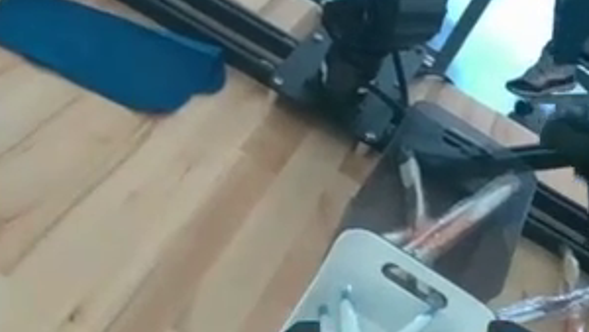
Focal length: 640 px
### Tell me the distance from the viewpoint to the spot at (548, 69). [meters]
It's about 2.215 meters away.

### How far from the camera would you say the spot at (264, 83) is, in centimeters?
Approximately 68.0 centimeters.

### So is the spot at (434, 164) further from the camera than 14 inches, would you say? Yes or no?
yes

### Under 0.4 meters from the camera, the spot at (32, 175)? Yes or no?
no

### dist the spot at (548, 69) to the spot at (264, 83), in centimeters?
Estimated: 181.4 centimeters.

